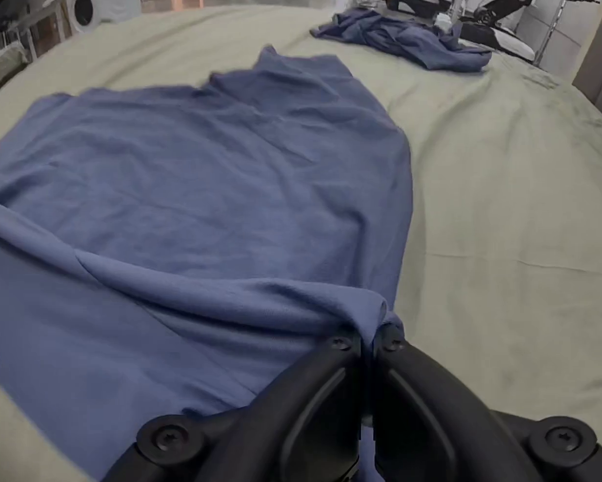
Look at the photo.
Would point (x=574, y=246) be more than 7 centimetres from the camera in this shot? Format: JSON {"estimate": true}
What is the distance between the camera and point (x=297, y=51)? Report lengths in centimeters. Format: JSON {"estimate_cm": 38.4}
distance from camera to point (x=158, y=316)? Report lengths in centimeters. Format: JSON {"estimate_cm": 14.2}
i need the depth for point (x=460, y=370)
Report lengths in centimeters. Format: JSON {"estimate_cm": 13.1}
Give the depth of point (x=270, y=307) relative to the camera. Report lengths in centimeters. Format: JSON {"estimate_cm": 12.9}
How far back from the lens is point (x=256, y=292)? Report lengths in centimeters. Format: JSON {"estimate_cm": 13.4}
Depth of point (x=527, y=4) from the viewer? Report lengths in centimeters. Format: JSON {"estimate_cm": 107.1}
